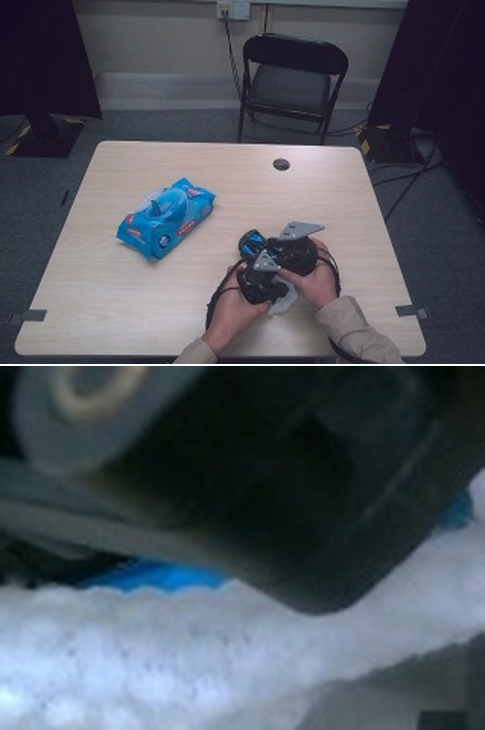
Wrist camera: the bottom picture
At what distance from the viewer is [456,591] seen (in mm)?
83

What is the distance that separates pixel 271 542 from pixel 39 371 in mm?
12

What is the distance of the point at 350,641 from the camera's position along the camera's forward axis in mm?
84

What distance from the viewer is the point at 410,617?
3.32 inches

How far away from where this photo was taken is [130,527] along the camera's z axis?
0.130 ft

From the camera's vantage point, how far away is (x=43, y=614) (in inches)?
2.98

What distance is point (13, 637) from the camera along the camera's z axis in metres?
0.074

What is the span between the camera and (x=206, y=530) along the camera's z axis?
38 millimetres

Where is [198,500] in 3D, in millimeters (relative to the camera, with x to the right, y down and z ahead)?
(-2, -2, 36)

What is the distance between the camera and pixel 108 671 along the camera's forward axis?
7.6cm

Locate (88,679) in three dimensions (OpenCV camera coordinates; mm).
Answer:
(-13, 11, 75)

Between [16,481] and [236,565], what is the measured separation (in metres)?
0.014

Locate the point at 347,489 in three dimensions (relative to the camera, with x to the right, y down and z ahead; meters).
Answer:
(0.005, -0.003, 0.040)

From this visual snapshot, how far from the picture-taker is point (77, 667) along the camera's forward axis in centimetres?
7.5
